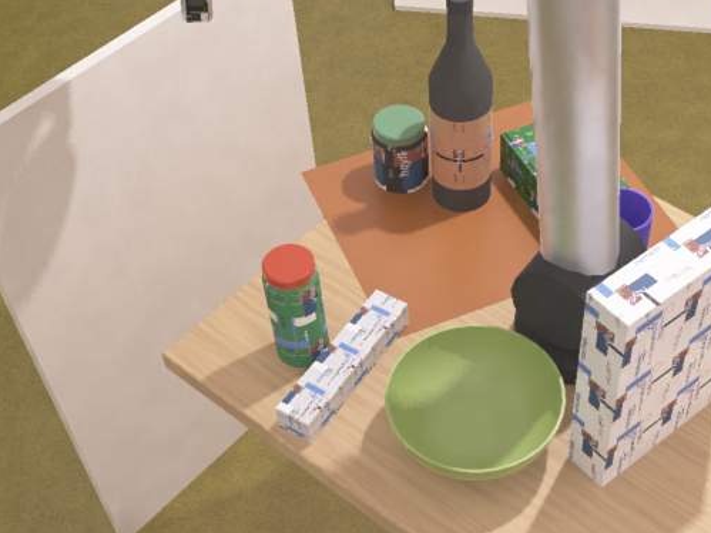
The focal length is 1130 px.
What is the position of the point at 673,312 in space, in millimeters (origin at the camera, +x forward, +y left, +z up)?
(1002, -286, -42)

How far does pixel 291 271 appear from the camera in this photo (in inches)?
46.78

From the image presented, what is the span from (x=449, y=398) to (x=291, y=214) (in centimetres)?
83.9

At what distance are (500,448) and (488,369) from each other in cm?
9.5

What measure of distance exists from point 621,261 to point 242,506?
3.841 ft

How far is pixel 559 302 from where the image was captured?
1.166 metres

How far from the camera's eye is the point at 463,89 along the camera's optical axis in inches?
51.02

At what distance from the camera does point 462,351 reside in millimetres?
1247

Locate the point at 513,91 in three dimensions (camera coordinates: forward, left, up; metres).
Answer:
(2.882, -0.404, 0.447)

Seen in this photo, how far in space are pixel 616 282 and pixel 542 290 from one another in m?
0.184

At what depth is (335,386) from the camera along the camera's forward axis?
1226 mm

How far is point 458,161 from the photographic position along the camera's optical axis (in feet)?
4.508

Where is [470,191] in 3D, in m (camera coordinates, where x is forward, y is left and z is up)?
(1.412, -0.144, 0.094)

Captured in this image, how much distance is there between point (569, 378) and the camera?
1.233 m

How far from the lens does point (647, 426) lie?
3.722ft

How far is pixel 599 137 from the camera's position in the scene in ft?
3.385
